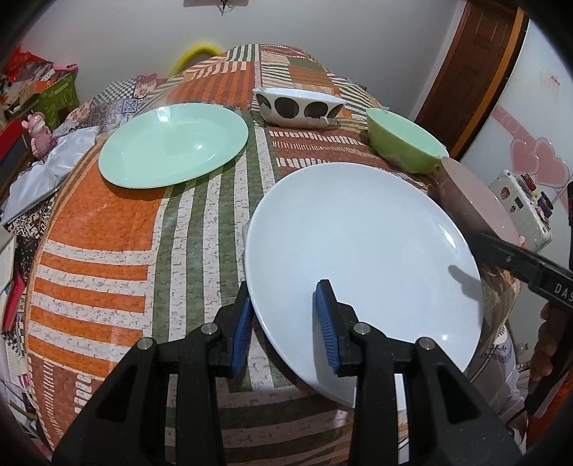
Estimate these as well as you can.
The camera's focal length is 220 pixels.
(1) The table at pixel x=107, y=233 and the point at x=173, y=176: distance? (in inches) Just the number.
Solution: 3.1
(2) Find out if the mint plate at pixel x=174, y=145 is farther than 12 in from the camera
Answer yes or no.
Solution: No
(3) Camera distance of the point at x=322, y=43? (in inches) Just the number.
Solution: 46.2
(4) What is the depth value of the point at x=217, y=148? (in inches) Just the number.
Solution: 8.8
